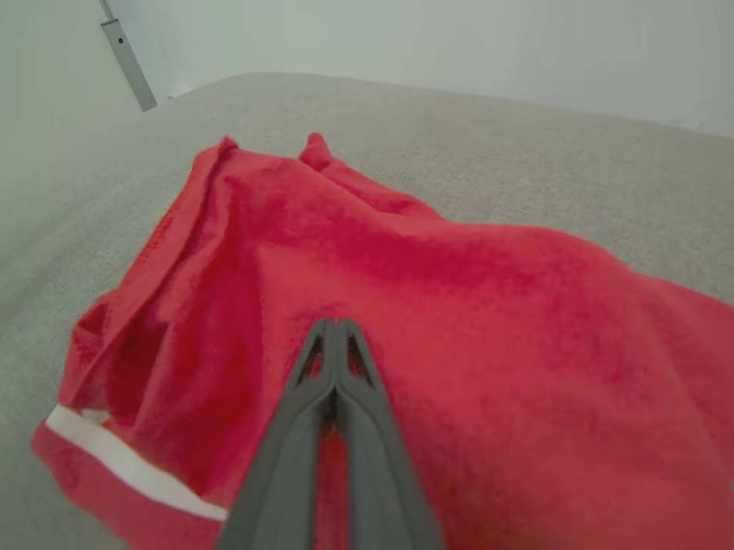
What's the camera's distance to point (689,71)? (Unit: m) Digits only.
0.472
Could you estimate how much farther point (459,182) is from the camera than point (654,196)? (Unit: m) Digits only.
0.039
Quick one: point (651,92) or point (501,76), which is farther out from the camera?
point (501,76)
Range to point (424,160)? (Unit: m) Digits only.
0.253
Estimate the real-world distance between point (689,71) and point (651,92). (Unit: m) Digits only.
0.041
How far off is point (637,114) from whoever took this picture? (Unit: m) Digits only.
0.528
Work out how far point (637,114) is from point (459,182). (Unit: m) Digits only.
0.456
